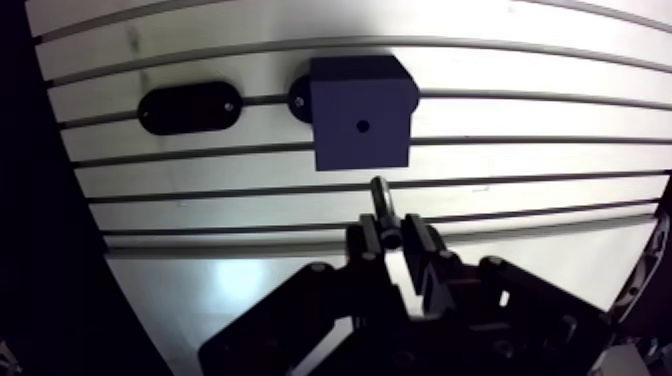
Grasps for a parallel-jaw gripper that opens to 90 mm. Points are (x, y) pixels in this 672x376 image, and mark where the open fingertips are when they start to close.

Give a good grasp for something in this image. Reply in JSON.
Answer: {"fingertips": [[303, 101], [408, 60]]}

